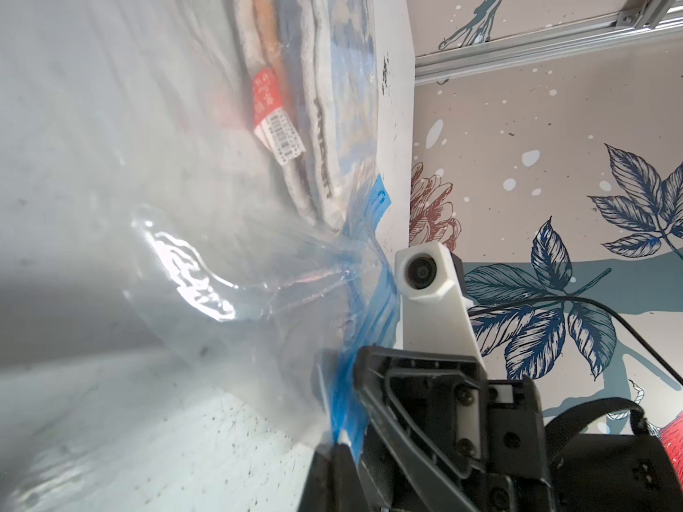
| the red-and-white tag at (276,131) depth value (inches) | 6 |
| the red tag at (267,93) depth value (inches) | 5 |
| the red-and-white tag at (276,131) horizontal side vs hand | left |
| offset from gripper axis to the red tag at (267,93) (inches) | 1 to the left, then 4 up |
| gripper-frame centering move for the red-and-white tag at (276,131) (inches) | 1 to the left, then 3 up |
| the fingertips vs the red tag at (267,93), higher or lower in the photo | lower |
